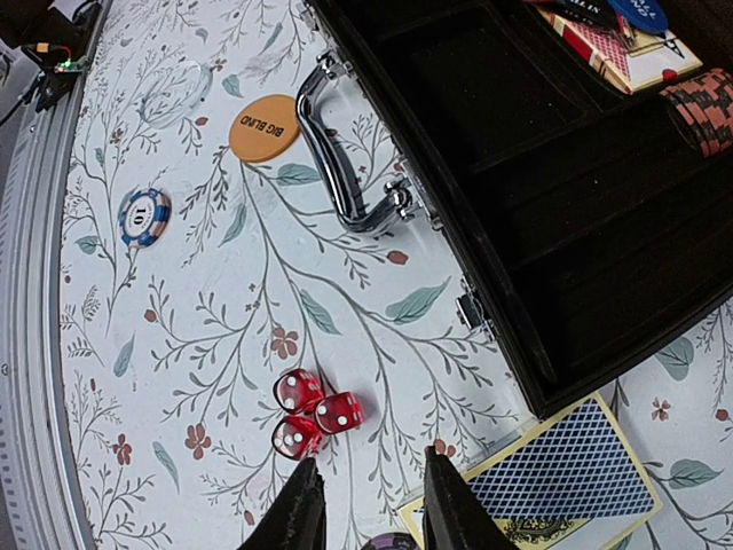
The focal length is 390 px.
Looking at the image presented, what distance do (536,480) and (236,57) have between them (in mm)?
312

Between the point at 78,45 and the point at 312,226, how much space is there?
0.437m

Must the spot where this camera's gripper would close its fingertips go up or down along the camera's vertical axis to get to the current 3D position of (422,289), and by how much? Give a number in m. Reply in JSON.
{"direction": "up", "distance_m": 0.045}

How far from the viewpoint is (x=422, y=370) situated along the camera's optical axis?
16.3cm

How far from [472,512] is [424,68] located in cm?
20.9

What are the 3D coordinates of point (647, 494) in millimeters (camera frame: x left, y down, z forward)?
(-109, 87, 109)

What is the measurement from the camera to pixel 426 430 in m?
0.156

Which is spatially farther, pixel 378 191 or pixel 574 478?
pixel 378 191

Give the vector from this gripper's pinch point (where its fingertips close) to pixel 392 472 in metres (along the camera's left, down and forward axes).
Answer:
(-0.009, 0.034, 0.061)

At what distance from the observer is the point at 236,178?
0.704ft

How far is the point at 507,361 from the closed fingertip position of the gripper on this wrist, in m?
0.066

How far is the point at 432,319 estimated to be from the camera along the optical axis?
16.8cm

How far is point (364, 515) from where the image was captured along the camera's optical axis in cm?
15.2

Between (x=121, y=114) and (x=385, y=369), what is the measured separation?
11.80 inches

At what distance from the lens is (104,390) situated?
0.661ft

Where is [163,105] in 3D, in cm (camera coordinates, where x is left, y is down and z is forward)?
(15.7, -12.8, 25.3)

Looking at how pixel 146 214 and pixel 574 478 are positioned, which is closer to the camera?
pixel 574 478

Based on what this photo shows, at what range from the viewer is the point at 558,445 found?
0.407ft

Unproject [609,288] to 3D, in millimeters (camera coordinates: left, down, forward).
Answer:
(-103, 7, 144)

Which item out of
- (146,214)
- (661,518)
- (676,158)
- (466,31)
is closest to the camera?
(661,518)

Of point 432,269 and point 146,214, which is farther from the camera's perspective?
point 146,214

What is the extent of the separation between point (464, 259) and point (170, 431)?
0.578 feet

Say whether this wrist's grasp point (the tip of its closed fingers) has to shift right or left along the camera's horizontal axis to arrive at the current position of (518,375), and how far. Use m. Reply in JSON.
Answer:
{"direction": "right", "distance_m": 0.050}

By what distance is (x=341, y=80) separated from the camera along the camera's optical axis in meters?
0.216

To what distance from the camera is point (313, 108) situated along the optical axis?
20.9cm

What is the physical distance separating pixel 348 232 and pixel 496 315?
87 mm

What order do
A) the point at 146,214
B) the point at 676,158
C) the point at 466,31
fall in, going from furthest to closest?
the point at 146,214
the point at 466,31
the point at 676,158
